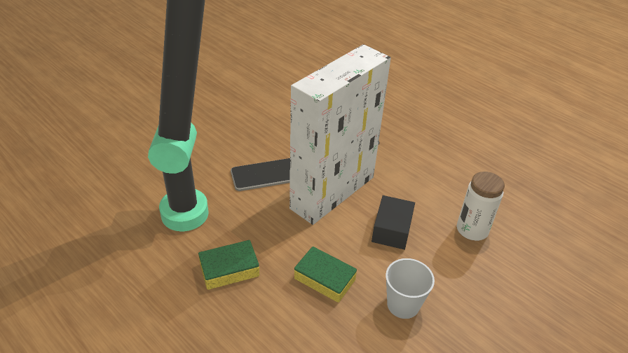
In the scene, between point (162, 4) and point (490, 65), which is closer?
point (490, 65)

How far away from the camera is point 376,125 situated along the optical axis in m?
1.090

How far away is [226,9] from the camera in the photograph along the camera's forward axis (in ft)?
5.648

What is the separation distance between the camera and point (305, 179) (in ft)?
3.394

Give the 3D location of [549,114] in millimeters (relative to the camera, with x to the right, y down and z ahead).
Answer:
(570, -150, 1387)

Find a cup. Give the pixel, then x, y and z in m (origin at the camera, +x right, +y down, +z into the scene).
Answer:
(408,284), at (0.160, 0.183, 0.973)

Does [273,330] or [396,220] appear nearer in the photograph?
[273,330]

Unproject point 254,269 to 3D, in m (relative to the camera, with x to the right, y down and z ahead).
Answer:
(-0.103, 0.159, 0.982)

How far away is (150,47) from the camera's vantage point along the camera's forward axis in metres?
1.545

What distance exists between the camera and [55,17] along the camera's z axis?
5.403ft

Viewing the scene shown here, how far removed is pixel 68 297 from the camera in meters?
0.957

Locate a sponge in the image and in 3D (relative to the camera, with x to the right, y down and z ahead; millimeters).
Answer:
(228,264), at (-145, 150, 977)

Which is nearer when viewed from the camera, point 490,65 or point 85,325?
point 85,325

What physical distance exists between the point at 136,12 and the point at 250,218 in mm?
905

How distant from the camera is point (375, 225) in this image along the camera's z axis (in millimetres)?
1040

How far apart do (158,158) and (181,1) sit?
0.940 feet

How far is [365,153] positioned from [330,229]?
0.533ft

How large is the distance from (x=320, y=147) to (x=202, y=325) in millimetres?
351

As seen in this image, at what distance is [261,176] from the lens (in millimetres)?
1178

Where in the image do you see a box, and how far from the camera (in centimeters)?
(393, 222), 104.6 centimeters
